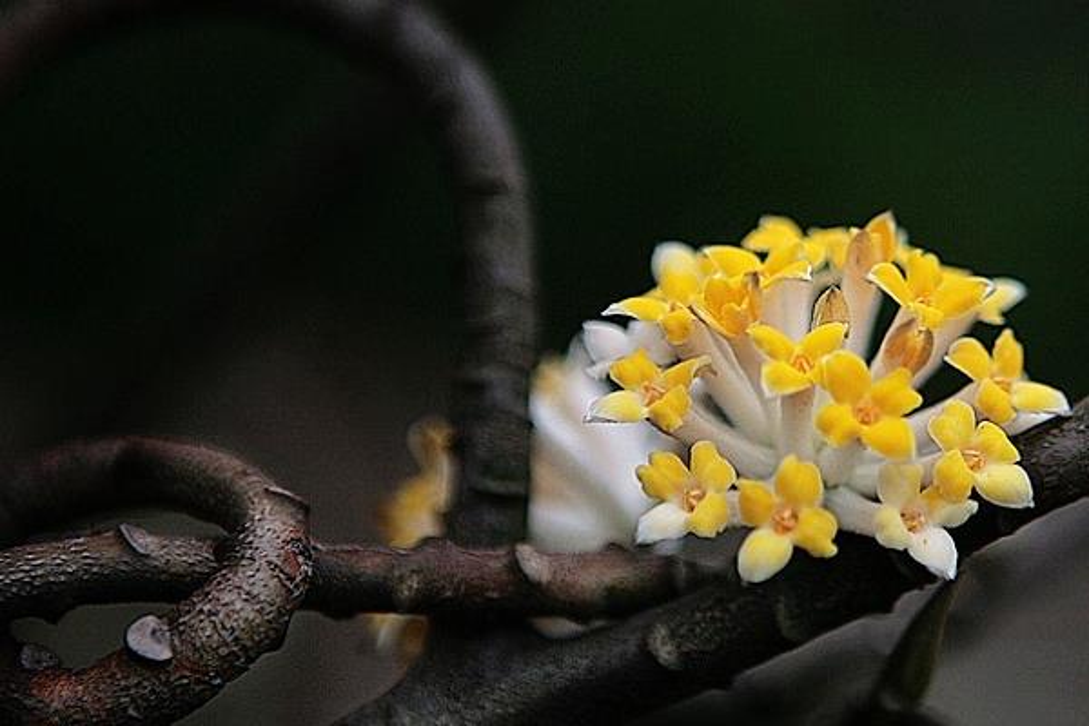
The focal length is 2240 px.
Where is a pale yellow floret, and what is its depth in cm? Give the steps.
Pixel: (1002, 380)
Edge pixels: (953, 343), (1066, 412)
Span in pixels = √((1066 − 953)² + (412 − 343)²) = 132 px
Physical span ≈ 1.2 cm
Depth = focal length × physical span / span in pixels = 2240 × 1.2 / 132 = 20.4 cm
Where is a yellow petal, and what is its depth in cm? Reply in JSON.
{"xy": [639, 309], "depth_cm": 20.4}
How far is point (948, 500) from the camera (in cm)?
19.3
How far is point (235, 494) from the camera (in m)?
0.195
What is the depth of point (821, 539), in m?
0.192
